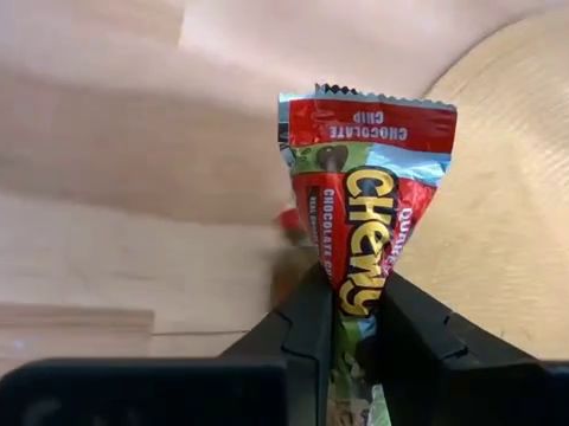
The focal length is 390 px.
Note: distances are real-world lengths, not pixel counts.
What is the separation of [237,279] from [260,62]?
0.270 feet

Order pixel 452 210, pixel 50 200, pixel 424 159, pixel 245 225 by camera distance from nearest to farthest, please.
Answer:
pixel 424 159 < pixel 50 200 < pixel 245 225 < pixel 452 210

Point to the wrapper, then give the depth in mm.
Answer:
(352, 310), 85 mm

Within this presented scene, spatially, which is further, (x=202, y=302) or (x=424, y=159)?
(x=202, y=302)

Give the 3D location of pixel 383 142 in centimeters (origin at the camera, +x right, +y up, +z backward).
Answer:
(2.3, 1.6, -8.5)

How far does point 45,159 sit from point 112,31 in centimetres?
4.5

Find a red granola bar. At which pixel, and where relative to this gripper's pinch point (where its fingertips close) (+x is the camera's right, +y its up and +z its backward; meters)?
(356,202), offset (-0.004, 0.022, 0.023)

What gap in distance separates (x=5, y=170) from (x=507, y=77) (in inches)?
8.48

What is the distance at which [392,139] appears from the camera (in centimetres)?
8.5

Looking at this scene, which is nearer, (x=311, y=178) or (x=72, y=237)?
(x=311, y=178)

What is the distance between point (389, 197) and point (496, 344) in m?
0.04

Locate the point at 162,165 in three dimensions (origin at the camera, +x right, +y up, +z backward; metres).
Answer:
(-0.041, 0.016, -0.136)

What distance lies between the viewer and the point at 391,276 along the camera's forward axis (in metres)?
0.09

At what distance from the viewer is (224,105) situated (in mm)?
141

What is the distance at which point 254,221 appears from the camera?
149mm

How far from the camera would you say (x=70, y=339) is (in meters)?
0.13

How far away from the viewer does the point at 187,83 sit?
136 millimetres

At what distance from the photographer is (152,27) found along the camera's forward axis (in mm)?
130

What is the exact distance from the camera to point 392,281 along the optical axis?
89mm
